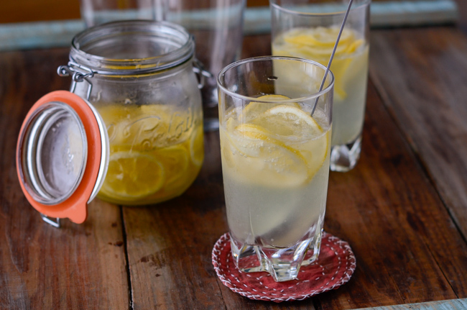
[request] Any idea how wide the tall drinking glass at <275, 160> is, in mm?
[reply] 73 millimetres
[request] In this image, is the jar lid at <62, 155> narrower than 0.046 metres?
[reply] No
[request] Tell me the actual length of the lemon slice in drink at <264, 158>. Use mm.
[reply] 60 millimetres
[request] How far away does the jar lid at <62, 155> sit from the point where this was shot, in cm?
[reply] 68.6 centimetres
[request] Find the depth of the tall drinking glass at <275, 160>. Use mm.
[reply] 583 millimetres
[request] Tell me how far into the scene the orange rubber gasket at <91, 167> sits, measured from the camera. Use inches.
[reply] 25.5 inches
